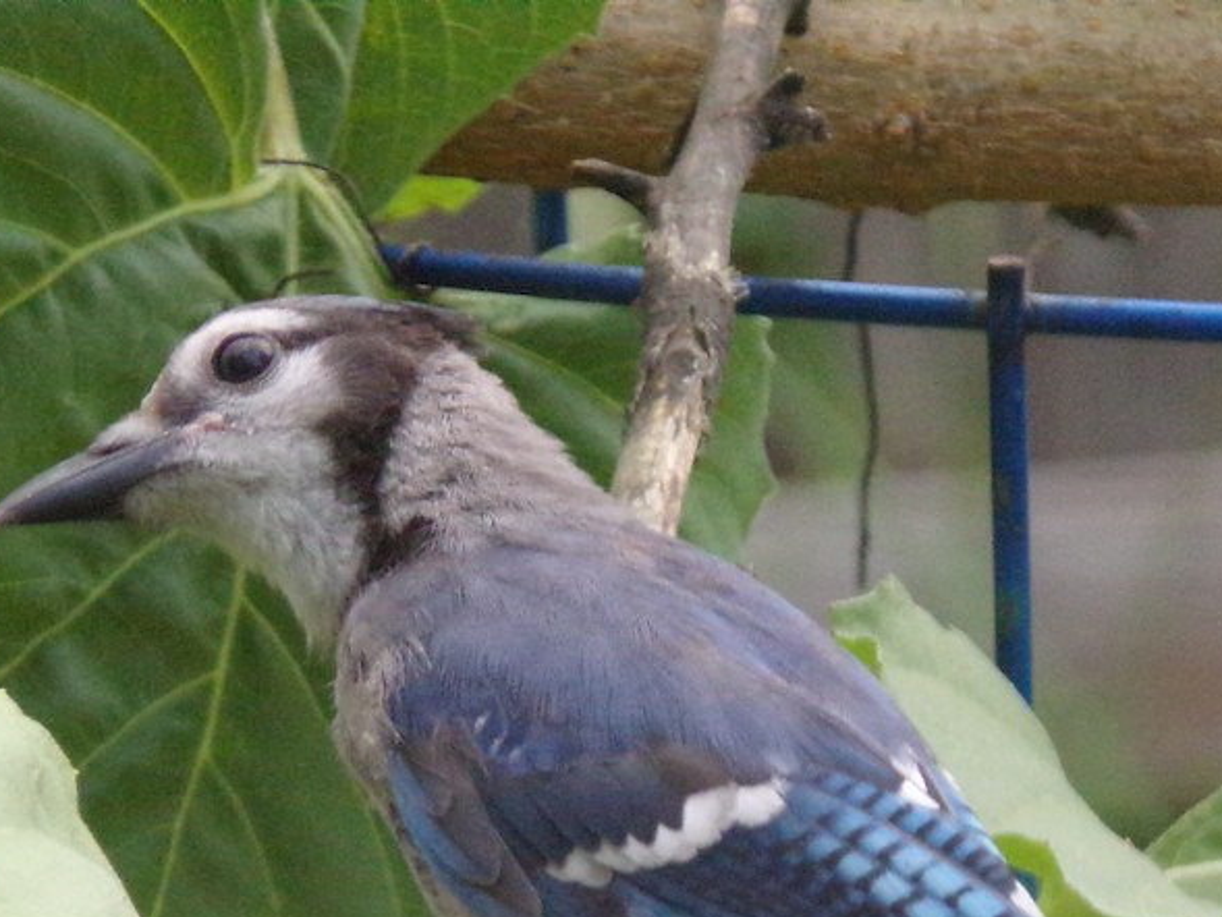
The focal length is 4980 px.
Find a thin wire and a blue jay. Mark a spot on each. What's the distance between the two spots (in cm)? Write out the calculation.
Thin wire: pixel (868, 415), depth ≈ 79.8 cm
Blue jay: pixel (675, 826), depth ≈ 77.2 cm
Gap in the image plane ≈ 7.3 cm
Depth gap = 79.8 − 77.2 = 2.6 cm
Straight-line distance = √(gap in the image plane² + depth gap²) = √(7.3² + 2.6²) = 7.7 cm
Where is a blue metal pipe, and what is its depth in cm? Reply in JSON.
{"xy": [1015, 669], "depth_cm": 71.1}
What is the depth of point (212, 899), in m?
0.72
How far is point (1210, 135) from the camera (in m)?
0.69
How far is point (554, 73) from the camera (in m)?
0.71
